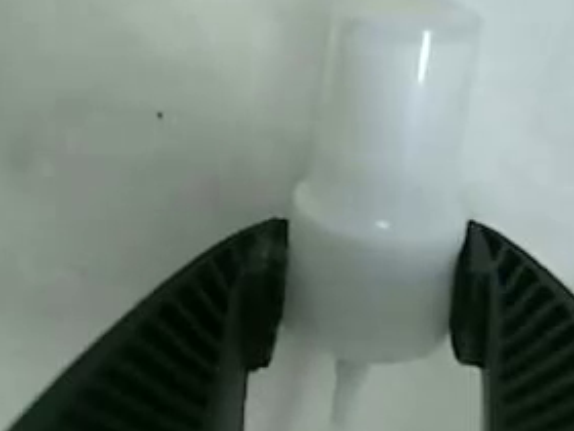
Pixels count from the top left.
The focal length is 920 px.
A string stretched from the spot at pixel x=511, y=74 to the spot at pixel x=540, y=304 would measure 4.0 centimetres.
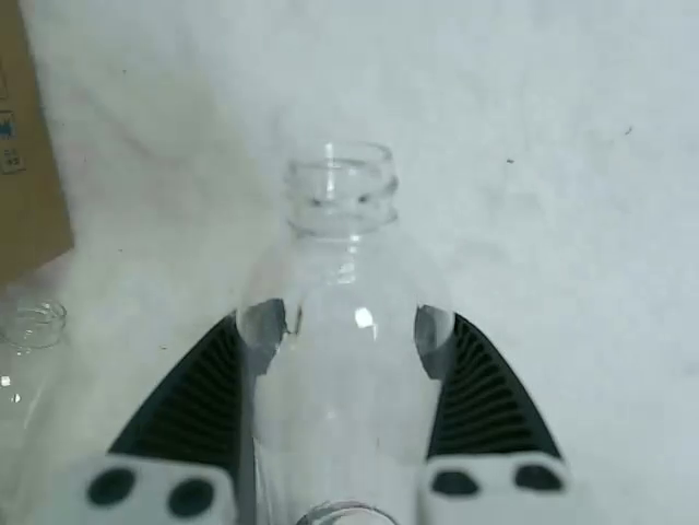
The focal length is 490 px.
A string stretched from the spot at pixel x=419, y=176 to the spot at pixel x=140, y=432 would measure 12.9 centimetres.
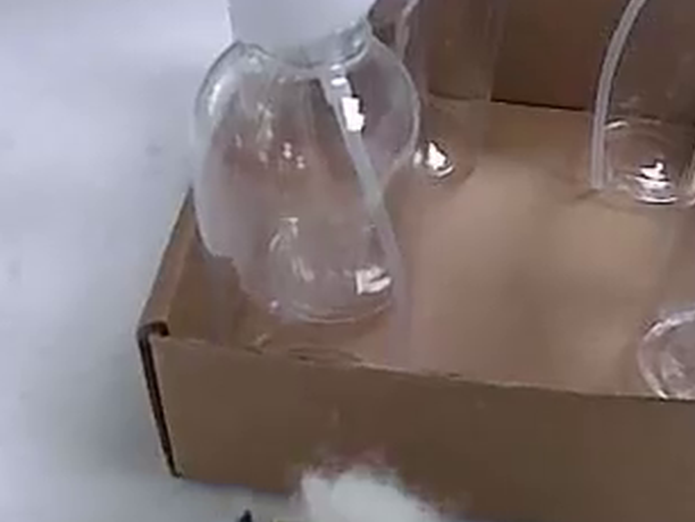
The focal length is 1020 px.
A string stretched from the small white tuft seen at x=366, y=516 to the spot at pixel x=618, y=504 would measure 5.3 centimetres.
